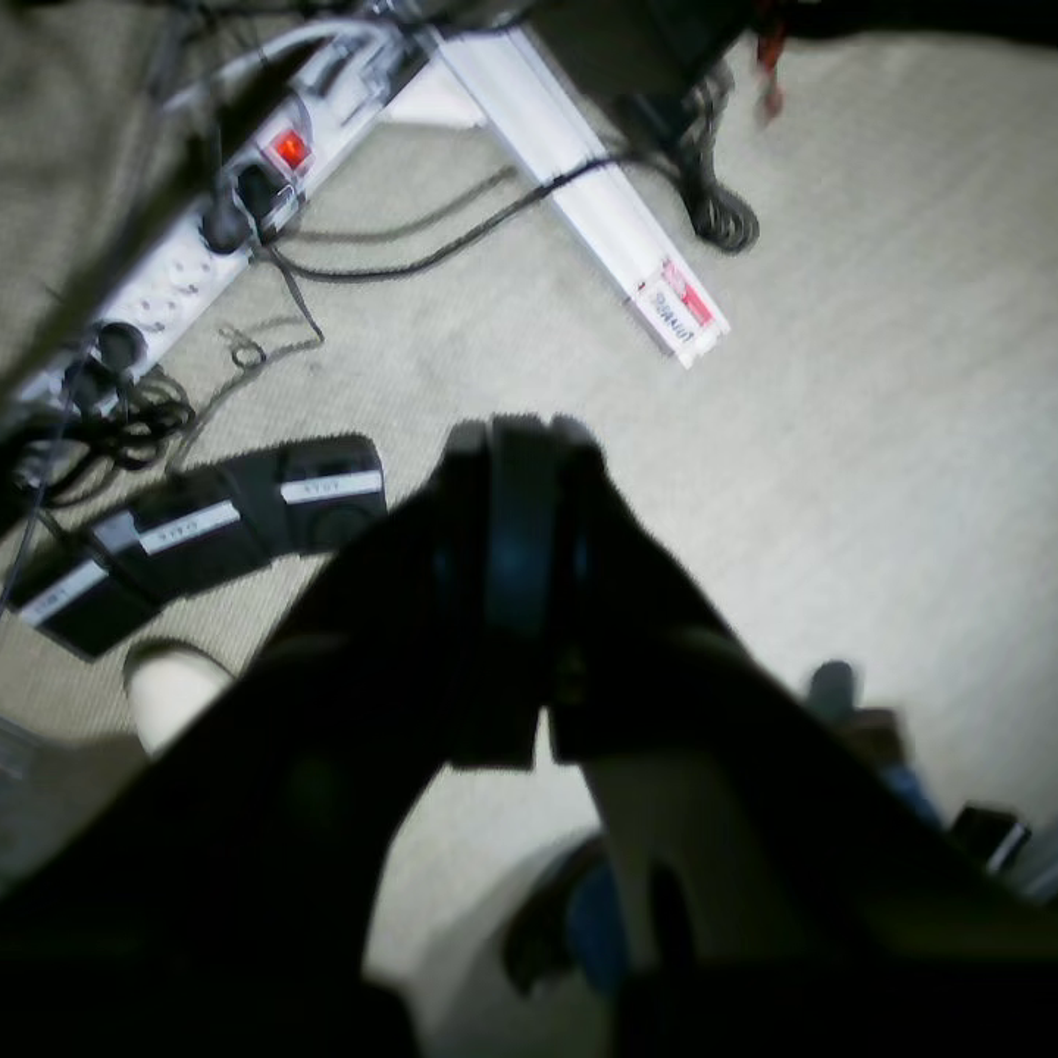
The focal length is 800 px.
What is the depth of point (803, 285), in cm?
85.0
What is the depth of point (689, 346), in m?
0.829
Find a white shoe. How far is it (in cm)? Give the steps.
Location: (175, 678)
Edges: (131, 718), (197, 651)
Apparent span = √((197 - 131)² + (718 - 651)²) = 94 px
Real span ≈ 9.0 cm
Depth = focal length · real span / apparent span = 800 · 9.0 / 94 = 76.6 cm
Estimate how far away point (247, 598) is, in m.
0.821
